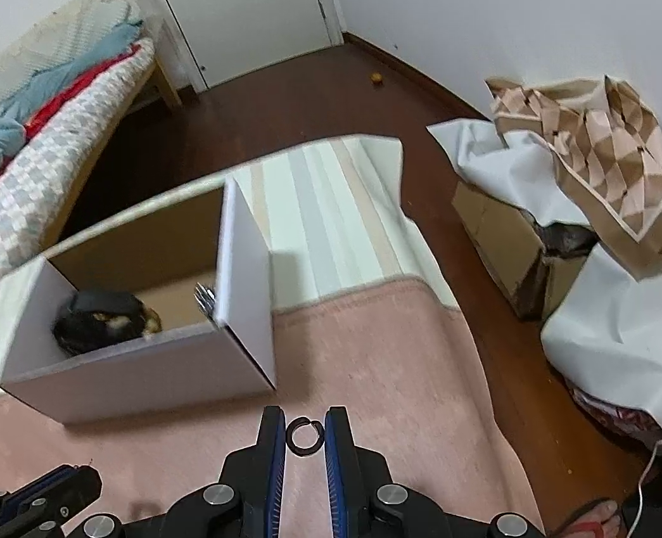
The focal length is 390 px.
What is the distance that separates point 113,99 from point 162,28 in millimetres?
1028

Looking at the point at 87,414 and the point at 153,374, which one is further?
the point at 87,414

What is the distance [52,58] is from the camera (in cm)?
152.6

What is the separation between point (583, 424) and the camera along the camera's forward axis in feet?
1.717

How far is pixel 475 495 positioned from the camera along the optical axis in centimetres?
15.5

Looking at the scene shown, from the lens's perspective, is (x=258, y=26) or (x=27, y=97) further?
(x=258, y=26)

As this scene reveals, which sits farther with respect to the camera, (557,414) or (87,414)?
(557,414)

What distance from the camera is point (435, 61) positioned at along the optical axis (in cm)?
122.7

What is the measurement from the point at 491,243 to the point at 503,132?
0.243 m

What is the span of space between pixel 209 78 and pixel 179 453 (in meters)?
2.352

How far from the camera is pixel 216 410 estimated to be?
215 mm

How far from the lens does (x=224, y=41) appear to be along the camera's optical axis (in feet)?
6.374

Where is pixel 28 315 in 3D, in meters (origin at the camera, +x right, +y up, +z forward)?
(-0.223, -0.027, 0.225)

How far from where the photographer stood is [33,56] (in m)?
1.475

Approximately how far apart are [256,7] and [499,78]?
1.705 meters

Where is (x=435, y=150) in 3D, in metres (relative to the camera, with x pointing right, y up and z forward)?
(0.320, 0.367, 1.133)

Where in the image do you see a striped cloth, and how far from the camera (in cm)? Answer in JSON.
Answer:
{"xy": [339, 210], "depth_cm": 31.2}

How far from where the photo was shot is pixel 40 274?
247mm

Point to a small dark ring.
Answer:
(303, 433)

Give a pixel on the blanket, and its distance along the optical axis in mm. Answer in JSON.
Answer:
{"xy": [401, 381], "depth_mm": 205}
